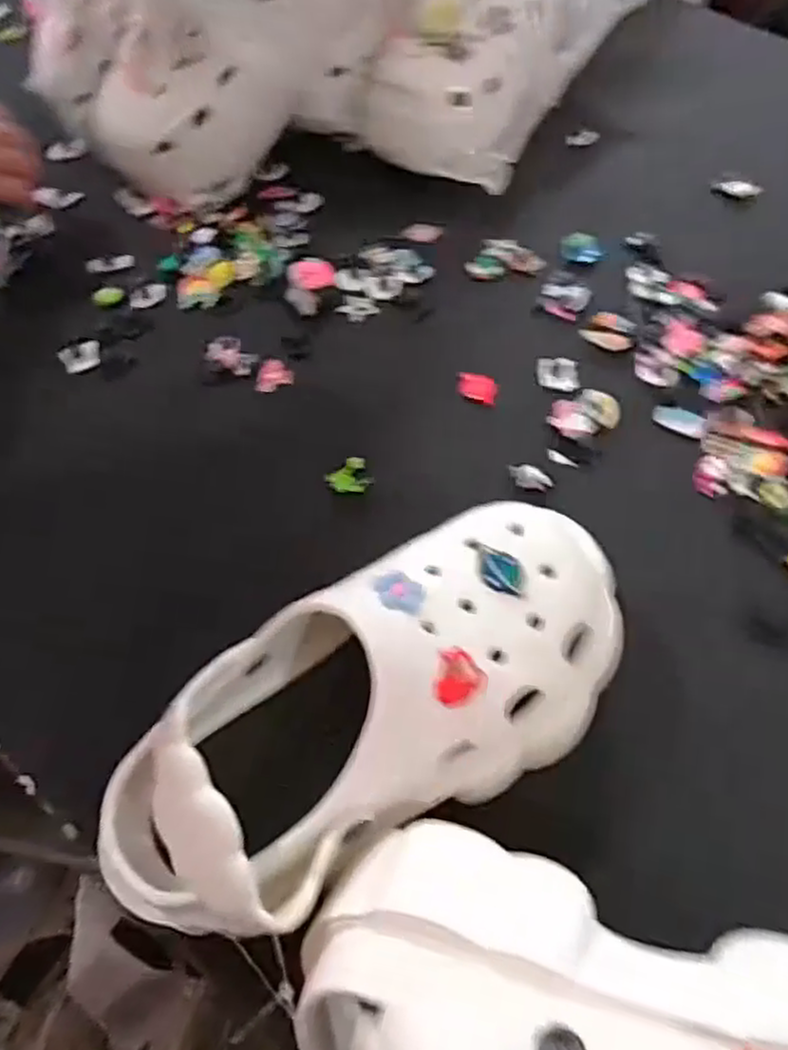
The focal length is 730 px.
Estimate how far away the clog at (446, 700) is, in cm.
34.0
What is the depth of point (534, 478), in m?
0.46
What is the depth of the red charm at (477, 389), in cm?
51.0
